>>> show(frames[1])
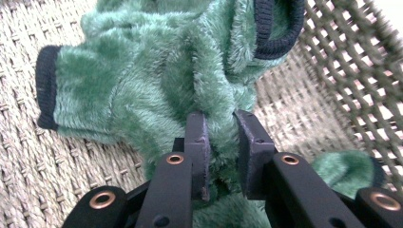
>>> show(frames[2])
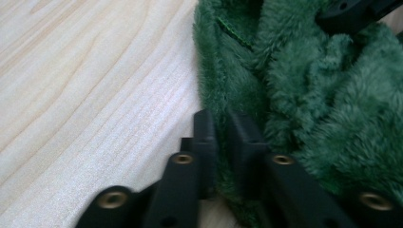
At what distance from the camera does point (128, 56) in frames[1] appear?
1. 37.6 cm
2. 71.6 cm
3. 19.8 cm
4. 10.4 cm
4
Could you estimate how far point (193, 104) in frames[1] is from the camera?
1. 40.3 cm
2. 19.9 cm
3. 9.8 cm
3
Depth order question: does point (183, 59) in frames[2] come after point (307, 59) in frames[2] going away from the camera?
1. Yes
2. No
1
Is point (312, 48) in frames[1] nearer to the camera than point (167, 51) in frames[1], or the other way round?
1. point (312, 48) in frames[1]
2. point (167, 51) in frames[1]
2
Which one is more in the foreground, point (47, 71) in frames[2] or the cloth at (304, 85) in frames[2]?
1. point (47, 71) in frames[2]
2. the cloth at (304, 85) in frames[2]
2
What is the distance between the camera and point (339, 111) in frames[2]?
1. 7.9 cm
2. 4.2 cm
1
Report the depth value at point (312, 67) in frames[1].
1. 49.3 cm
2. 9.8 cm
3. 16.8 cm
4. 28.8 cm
3
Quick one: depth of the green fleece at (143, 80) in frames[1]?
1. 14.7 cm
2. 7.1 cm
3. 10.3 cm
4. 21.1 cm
3
